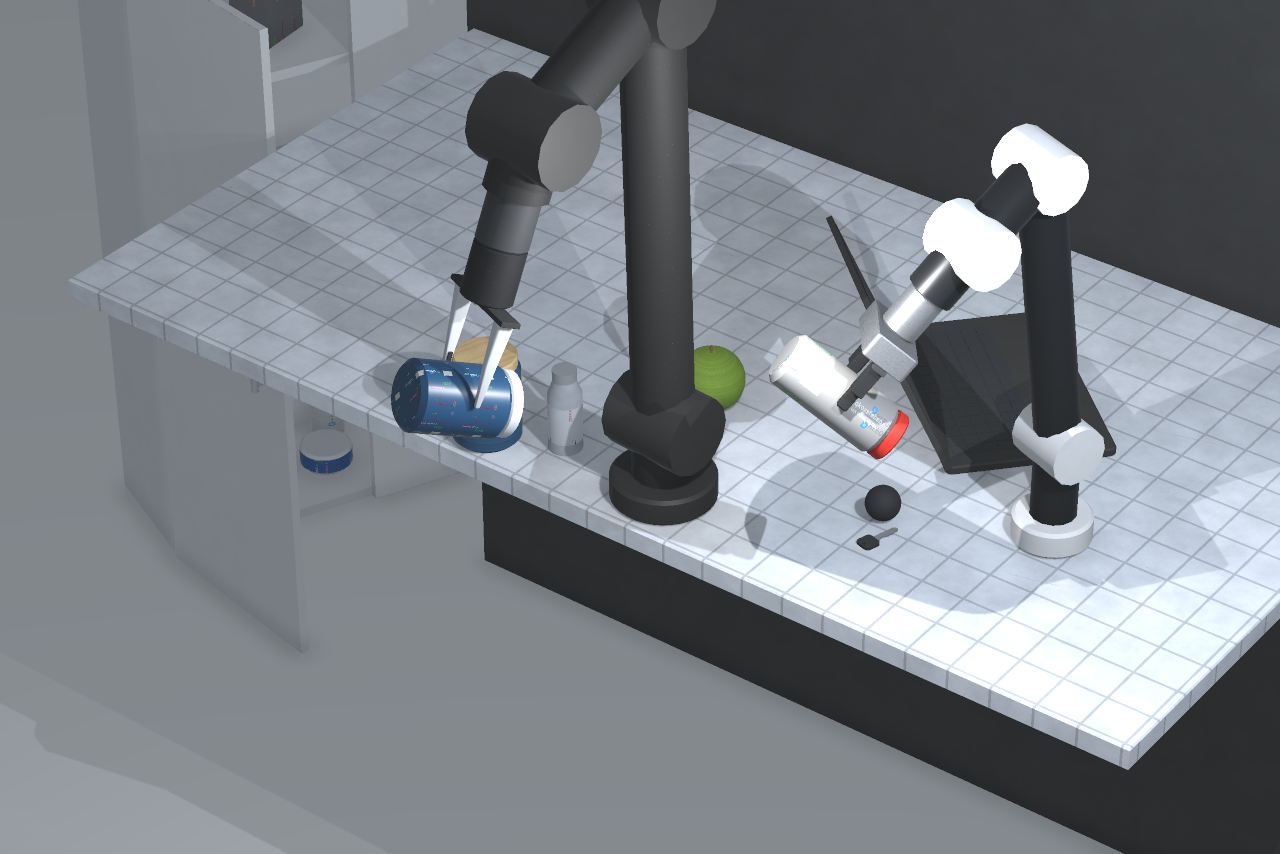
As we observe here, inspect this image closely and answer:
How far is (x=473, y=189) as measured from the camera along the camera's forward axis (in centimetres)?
509.1

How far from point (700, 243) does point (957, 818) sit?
1021 millimetres

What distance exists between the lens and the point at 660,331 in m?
4.340

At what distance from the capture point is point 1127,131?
4814 millimetres

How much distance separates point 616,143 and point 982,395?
769 millimetres

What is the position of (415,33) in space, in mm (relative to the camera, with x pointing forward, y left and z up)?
(5705, 334, 585)

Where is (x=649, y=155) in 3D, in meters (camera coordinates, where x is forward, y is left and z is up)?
(4.202, -0.010, 0.297)

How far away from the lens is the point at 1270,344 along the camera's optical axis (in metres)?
4.782

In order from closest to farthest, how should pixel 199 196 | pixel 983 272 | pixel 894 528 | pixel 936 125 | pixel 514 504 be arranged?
1. pixel 983 272
2. pixel 894 528
3. pixel 936 125
4. pixel 199 196
5. pixel 514 504

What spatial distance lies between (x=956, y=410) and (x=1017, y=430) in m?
0.268

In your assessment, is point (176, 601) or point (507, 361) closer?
point (507, 361)

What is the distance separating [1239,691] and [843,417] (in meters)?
1.235

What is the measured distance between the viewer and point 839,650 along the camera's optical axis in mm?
5594

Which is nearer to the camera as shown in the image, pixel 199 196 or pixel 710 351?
pixel 710 351

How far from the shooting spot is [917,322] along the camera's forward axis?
4.090 metres

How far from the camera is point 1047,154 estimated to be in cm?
409.8

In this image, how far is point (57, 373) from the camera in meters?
6.432
